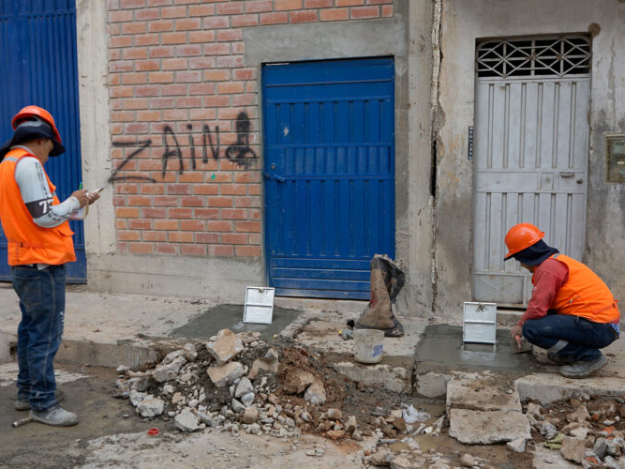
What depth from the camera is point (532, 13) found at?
5.66m

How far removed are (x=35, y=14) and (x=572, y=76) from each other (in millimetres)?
5545

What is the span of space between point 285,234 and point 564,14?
3170 mm

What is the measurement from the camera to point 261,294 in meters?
6.01

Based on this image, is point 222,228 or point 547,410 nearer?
point 547,410

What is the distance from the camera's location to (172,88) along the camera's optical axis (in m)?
6.73

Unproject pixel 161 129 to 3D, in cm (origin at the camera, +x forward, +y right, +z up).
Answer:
(681, -155, 107)

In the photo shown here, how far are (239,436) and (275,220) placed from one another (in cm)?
282

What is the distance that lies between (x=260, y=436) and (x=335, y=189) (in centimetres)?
286

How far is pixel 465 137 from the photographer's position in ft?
19.3

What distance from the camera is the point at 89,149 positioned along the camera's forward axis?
23.0 feet

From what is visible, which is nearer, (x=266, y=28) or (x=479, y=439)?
(x=479, y=439)

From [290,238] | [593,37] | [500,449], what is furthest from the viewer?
[290,238]

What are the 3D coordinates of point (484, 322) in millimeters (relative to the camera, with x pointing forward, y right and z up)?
(5387, 1387, -705)

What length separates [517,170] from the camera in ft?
19.5

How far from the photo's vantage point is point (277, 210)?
261 inches

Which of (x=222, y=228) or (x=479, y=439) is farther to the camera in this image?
(x=222, y=228)

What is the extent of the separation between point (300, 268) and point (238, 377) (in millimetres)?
2152

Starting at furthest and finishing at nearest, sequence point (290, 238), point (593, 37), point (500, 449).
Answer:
1. point (290, 238)
2. point (593, 37)
3. point (500, 449)

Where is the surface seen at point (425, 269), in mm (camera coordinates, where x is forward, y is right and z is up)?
(6152, 1042, -323)

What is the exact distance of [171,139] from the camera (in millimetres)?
6789

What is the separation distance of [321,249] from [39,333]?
9.81 ft

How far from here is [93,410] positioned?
4.59 m
